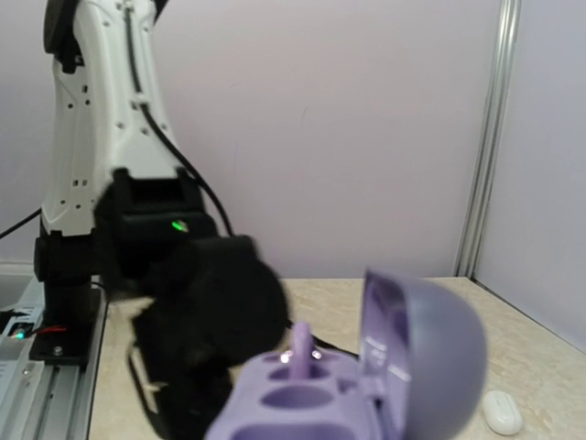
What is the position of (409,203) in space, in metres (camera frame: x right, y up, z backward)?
(0.248, 0.033, -0.938)

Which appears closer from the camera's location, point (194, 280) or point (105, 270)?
point (194, 280)

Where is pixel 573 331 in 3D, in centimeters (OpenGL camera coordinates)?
(49.4, -19.3, -72.4)

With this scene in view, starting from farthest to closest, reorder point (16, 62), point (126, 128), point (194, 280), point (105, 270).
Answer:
1. point (16, 62)
2. point (126, 128)
3. point (105, 270)
4. point (194, 280)

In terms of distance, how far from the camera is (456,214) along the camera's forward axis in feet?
3.225

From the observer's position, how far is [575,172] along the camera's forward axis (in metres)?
0.740

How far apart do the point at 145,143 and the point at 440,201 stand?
76.4 cm

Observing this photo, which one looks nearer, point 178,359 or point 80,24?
point 178,359

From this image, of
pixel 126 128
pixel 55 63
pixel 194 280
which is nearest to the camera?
pixel 194 280

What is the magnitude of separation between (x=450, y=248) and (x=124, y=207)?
33.61 inches

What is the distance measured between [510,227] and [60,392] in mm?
841

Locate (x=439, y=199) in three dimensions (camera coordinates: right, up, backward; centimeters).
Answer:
(31.9, 4.4, -95.7)

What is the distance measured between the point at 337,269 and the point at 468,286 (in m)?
0.270

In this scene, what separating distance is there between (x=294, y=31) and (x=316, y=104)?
0.133 m

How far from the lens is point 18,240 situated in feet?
2.444

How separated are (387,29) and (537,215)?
17.71 inches

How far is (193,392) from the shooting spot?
26.8 centimetres

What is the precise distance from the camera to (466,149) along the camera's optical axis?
944 millimetres

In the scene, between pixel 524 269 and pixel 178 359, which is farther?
pixel 524 269

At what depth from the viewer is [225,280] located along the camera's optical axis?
0.239 m

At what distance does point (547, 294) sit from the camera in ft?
2.594

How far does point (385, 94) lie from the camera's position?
856 millimetres

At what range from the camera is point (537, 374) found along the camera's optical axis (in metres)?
0.586
